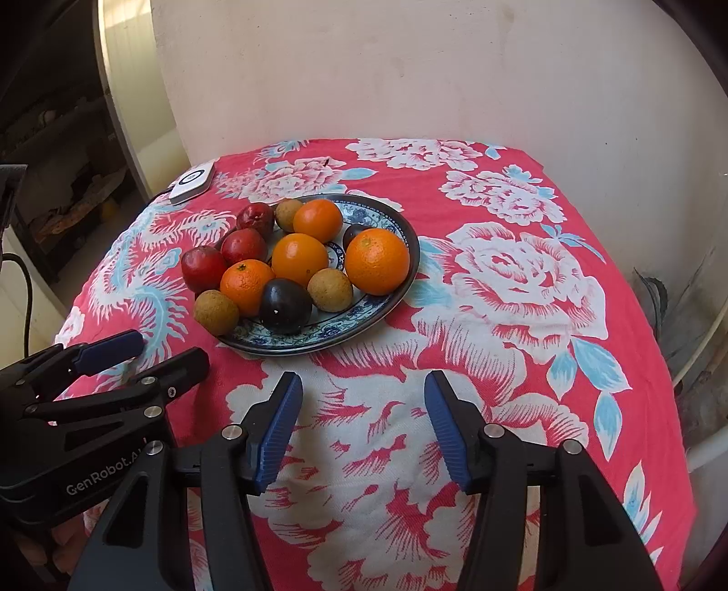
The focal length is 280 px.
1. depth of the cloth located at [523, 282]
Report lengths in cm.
16.2 cm.
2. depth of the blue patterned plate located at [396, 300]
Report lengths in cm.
13.9 cm.
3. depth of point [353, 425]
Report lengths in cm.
11.6 cm.
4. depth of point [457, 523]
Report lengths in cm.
8.3 cm.
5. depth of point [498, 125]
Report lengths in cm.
30.5 cm.
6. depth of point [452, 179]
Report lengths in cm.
26.0 cm.
